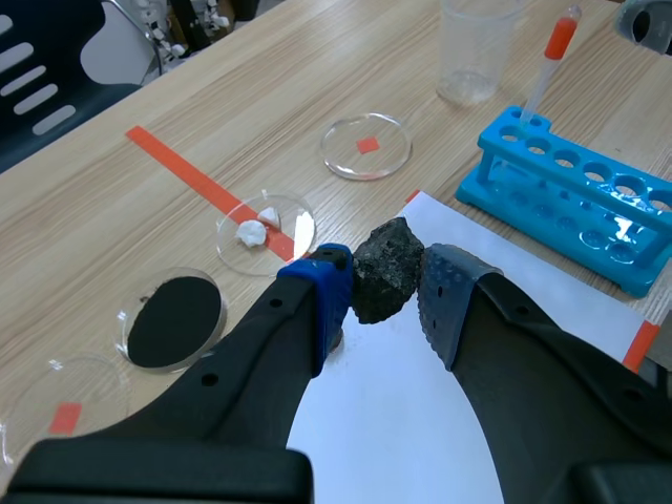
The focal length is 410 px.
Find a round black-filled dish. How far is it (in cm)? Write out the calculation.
Location: (173, 319)
Edges: (129, 359), (213, 280)
Size in pixels = √((213 − 129)² + (359 − 280)²) = 115 px
True size ≈ 8.6 cm
Distance = focal length × true size / size in pixels = 410 × 8.6 / 115 = 30.7 cm
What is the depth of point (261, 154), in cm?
42.5
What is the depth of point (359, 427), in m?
0.27
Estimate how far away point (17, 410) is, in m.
0.30
